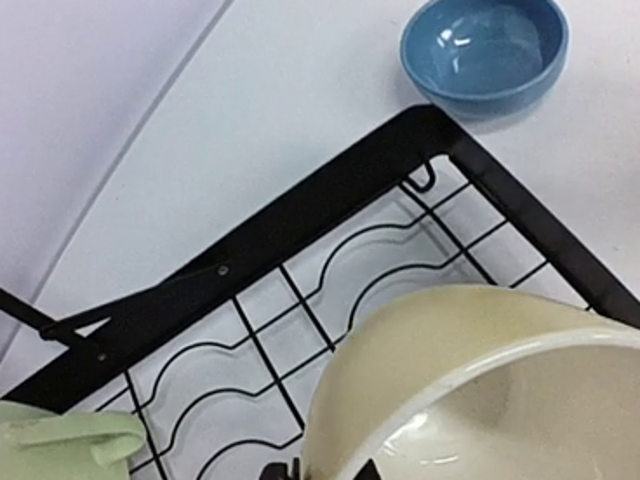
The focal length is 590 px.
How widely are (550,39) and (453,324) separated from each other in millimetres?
336

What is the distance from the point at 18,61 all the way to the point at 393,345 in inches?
17.58

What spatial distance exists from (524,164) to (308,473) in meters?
0.309

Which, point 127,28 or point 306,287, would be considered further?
point 127,28

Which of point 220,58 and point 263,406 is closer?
point 263,406

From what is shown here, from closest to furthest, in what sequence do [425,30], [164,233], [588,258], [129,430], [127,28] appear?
[588,258], [129,430], [425,30], [164,233], [127,28]

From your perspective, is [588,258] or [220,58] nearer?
[588,258]

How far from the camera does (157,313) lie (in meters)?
0.346

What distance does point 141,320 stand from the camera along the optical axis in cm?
34.4

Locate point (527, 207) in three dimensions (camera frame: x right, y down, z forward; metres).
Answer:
(0.107, -0.015, 0.292)

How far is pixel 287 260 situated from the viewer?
36.5 cm

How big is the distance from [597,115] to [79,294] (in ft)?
1.339

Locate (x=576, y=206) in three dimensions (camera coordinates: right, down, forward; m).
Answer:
(0.154, -0.018, 0.333)

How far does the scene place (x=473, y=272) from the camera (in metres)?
0.321

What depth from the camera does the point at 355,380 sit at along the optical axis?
107 millimetres

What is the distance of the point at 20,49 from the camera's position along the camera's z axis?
0.428 metres

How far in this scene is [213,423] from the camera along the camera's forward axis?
333 mm

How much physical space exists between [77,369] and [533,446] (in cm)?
29.6

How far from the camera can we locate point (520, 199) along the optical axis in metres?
0.293

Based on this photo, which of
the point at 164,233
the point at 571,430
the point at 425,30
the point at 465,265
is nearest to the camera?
the point at 571,430

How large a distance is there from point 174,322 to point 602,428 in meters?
0.285

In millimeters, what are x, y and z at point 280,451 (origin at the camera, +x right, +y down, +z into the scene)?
(-21, 116, 310)

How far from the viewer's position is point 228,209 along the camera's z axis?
0.433 metres
